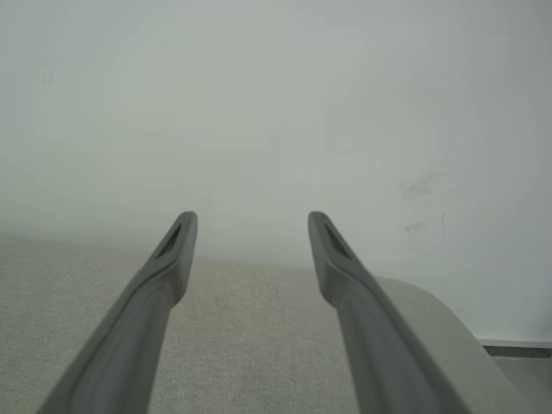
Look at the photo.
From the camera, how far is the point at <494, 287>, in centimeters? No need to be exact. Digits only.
70
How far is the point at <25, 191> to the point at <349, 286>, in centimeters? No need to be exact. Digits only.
75
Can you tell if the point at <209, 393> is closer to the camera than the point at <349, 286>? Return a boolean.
false
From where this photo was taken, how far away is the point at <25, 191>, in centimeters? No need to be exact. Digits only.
56
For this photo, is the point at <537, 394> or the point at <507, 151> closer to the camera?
point at <507, 151>
